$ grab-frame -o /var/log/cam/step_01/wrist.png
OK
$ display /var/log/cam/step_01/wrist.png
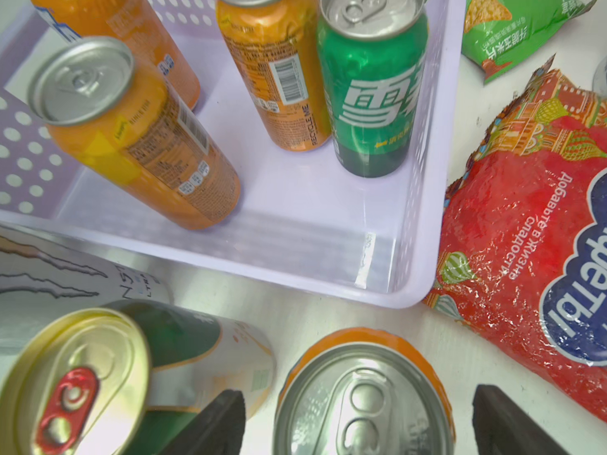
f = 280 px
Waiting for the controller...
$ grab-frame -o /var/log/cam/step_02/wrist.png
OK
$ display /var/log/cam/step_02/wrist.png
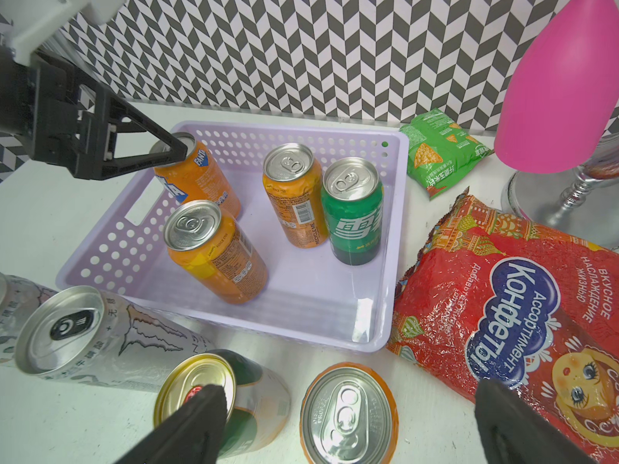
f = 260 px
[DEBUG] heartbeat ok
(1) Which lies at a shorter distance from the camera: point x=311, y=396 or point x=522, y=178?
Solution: point x=311, y=396
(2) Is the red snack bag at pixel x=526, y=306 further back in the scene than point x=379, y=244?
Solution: no
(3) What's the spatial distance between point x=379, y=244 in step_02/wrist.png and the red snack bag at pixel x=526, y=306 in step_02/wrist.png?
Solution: 6.2 inches
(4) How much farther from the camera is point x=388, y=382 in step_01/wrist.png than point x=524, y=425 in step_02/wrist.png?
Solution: 1.1 inches
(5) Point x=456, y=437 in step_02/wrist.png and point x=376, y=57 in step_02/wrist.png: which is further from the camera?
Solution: point x=376, y=57 in step_02/wrist.png
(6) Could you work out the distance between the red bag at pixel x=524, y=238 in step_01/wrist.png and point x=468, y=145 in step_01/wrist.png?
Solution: 4.3 inches
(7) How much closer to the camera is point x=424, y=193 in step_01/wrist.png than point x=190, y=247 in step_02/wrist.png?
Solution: 3.9 inches
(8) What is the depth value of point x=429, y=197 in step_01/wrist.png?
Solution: 5.6 inches
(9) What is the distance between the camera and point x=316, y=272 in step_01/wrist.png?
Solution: 8.6 inches
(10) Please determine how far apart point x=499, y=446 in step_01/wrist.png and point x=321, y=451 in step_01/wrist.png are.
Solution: 2.0 inches
